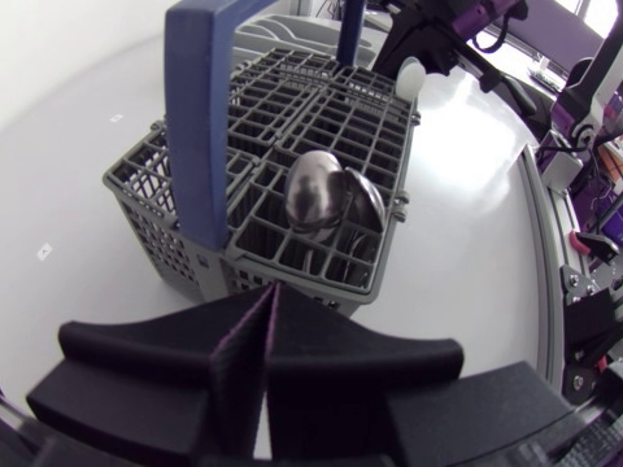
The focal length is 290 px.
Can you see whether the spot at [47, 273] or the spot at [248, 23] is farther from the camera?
the spot at [248, 23]
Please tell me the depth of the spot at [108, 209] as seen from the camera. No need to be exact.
25 cm
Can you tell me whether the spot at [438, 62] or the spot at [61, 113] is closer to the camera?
the spot at [438, 62]
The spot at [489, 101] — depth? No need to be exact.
59 cm
